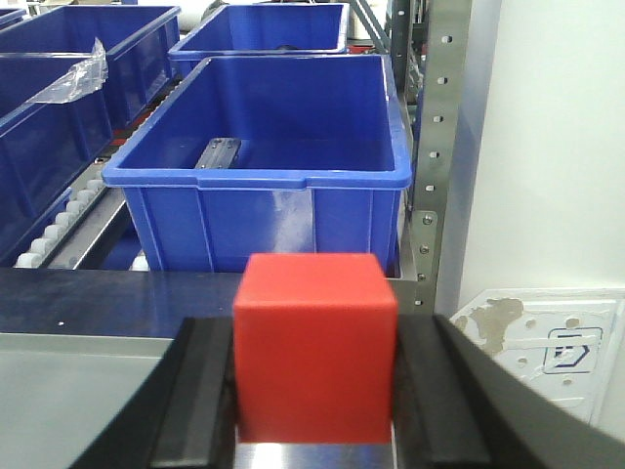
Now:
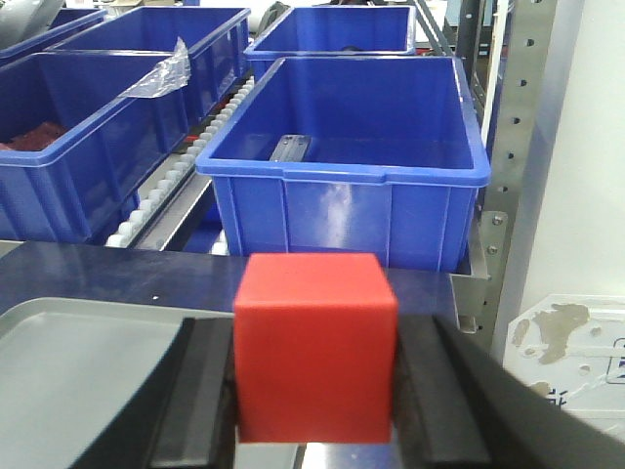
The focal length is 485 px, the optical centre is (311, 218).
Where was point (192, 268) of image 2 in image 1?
[107, 287]
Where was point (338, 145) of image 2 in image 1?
[272, 147]
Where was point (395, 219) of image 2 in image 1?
[320, 225]
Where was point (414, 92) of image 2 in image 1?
[346, 91]
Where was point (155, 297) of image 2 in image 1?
[61, 323]
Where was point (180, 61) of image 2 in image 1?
[96, 62]
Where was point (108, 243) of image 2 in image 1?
[18, 264]
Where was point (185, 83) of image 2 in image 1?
[100, 86]
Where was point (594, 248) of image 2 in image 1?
[524, 242]
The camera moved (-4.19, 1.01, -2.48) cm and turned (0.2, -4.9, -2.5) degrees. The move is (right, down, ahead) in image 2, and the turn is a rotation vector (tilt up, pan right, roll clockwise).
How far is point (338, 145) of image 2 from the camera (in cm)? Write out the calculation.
Match in image 1: (272, 147)
Lens distortion: small
Corrected for the turn = (272, 147) rotated by (-0.2, 4.9, 2.5) degrees = (317, 148)
Parallax in x = 317 - 338 = -21 px
Pixels from centre = 317 - 311 = 6 px
Depth = (focal length * move right - pixels from centre * move ahead) / parallax = (485 * (-4.19) - 6 * (-2.48)) / (-21) = (-2032.15 - (-14.88)) / (-21) = -2017.27 / (-21) = 96.1 cm
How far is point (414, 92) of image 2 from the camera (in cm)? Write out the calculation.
Match in image 1: (346, 91)
Lens distortion: small
Corrected for the turn = (346, 91) rotated by (-0.2, 4.9, 2.5) degrees = (394, 94)
Parallax in x = 394 - 414 = -20 px
Pixels from centre = 394 - 311 = 83 px
Depth = (focal length * move right - pixels from centre * move ahead) / parallax = (485 * (-4.19) - 83 * (-2.48)) / (-20) = (-2032.15 - (-205.84)) / (-20) = -1826.31 / (-20) = 91.3 cm
